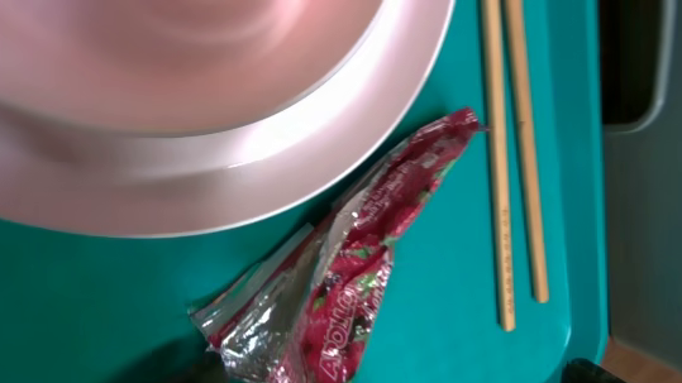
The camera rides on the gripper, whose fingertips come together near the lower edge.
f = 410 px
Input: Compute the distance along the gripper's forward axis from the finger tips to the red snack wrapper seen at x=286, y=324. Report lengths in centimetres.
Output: 3.7cm
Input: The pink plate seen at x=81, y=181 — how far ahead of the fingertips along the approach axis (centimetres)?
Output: 3.9cm
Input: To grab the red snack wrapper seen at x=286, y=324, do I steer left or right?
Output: Left
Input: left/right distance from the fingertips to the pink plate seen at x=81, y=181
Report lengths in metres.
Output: 0.088m to the left
